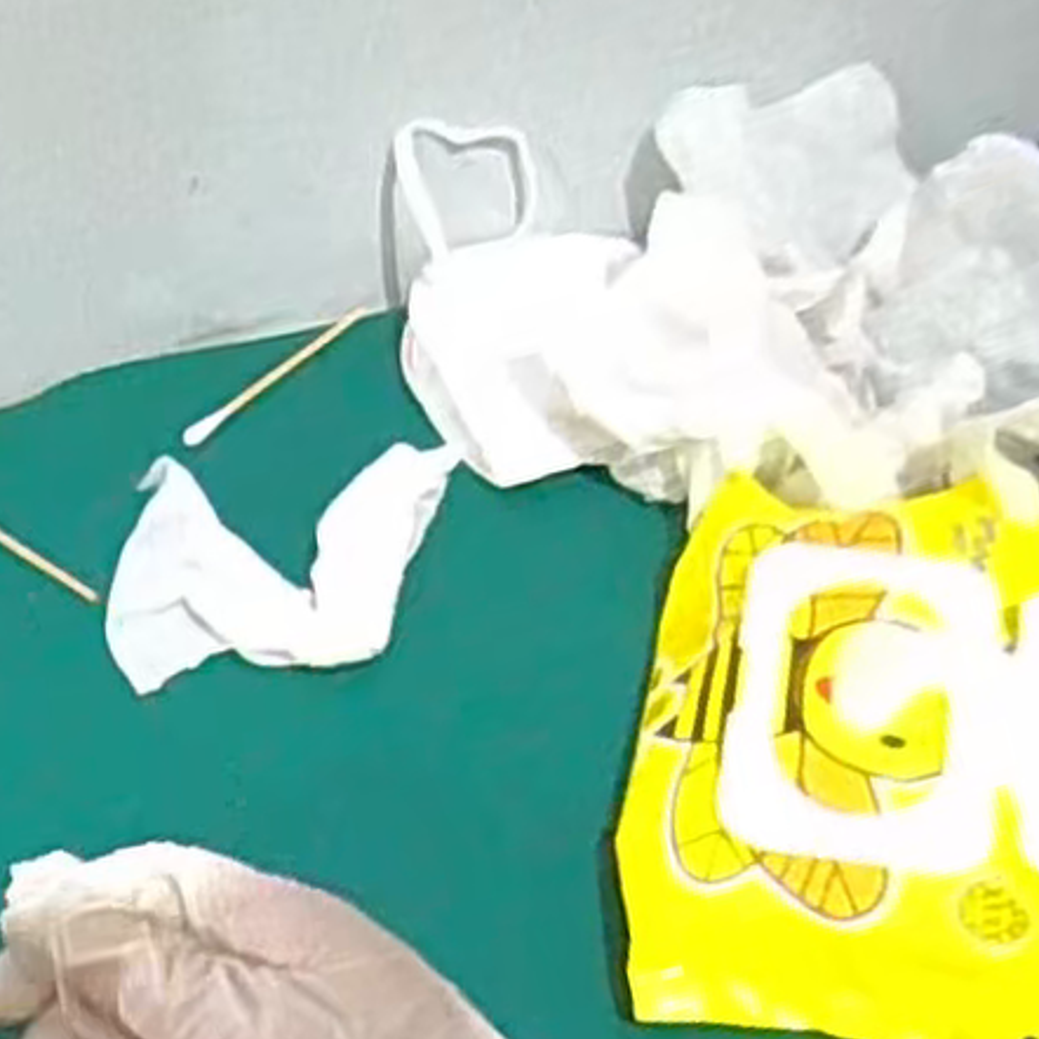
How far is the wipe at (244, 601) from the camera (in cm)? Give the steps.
Opposite edges: (115, 664), (457, 455)
Actual size ≈ 11.9 cm
Size in the image = sqrt((457 - 115)^2 + (664 - 455)^2) = 401 px
Focal length ≈ 1610 px
Depth = focal length * actual size / size in the image = 1610 * 11.9 / 401 = 47.8 cm
